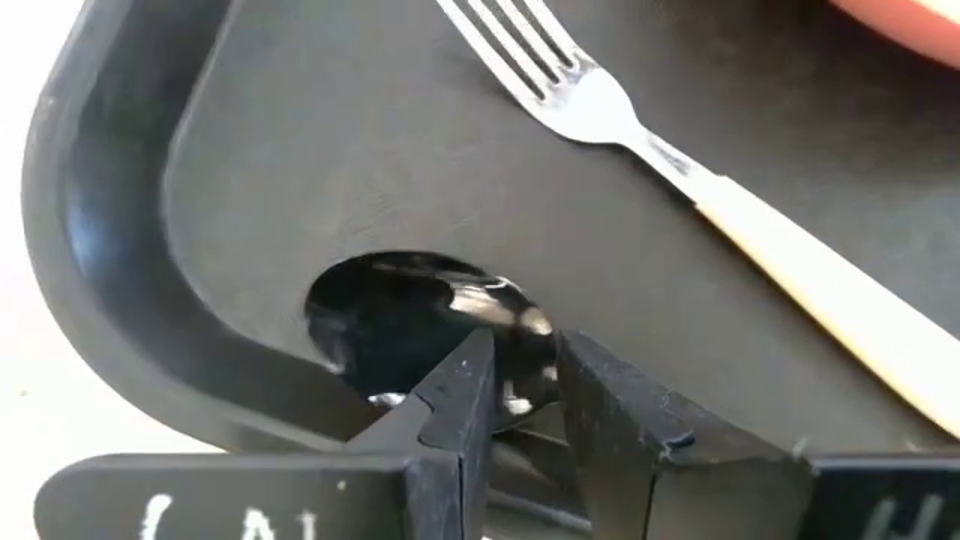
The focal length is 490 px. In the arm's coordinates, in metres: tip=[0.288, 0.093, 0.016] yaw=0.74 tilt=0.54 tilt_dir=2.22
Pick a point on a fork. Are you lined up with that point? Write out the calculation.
Fork: pixel (578, 104)
Where the gripper would land: (521, 360)
Gap right in the image: about 0.018 m
Gap up in the image: about 0.073 m
Image right, in the arm's axes = (cos(yaw), sin(yaw)) = (cos(0.74), sin(0.74)) = (0.738, 0.674)
Image up, in the arm's axes = (-sin(yaw), cos(yaw)) = (-0.674, 0.738)
Move = gap right * image right + gap up * image up = 0.018 * (0.738, 0.674) + 0.073 * (-0.674, 0.738) = (-0.036, 0.066) m
Target = tip + move = (0.288, 0.093) + (-0.036, 0.066) = (0.252, 0.159) m
Length of the move = sqrt((-0.036)^2 + 0.066^2) = 0.075 m
Lined up (within 0.02 m)? 0.075 >= 0.02, so no
